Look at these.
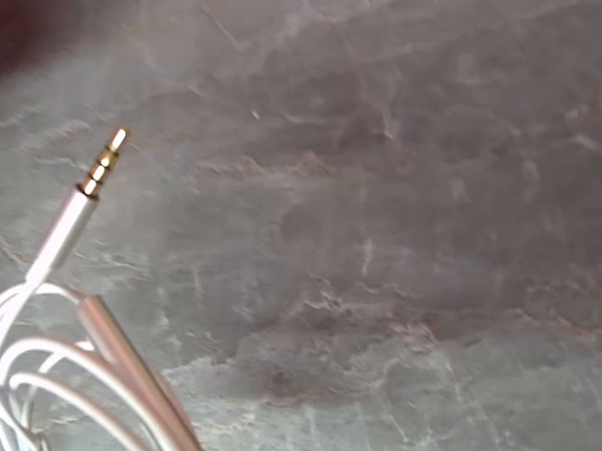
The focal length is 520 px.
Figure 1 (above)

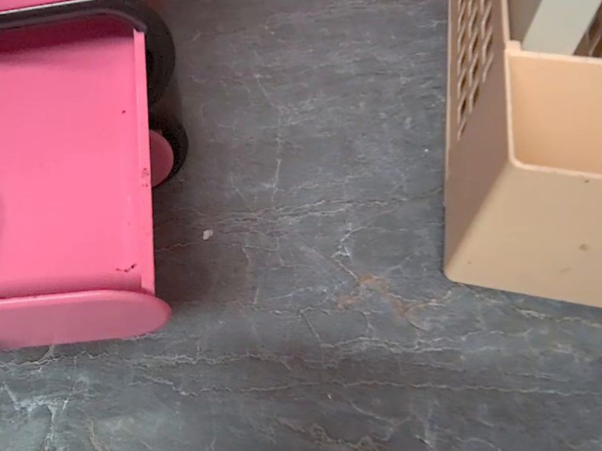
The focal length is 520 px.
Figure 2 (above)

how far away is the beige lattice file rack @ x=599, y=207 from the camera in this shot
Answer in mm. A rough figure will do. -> 237
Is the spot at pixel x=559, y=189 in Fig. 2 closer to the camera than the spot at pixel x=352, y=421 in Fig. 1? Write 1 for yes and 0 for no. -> 0
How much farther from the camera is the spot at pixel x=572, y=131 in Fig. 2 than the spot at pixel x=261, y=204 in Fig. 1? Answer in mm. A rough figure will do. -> 94
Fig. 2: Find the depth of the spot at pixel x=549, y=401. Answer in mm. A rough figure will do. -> 271
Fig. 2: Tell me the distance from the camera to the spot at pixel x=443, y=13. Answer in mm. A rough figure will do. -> 435
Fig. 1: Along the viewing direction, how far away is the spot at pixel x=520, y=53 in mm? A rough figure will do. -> 189
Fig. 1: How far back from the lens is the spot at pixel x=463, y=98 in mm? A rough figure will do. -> 190
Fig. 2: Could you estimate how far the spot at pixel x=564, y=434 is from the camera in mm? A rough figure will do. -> 263
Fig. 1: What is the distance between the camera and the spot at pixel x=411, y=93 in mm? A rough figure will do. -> 192
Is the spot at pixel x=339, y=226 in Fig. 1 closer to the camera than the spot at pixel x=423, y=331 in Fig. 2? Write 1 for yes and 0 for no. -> 1
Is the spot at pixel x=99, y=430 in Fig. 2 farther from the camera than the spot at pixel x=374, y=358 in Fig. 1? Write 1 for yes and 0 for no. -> 1
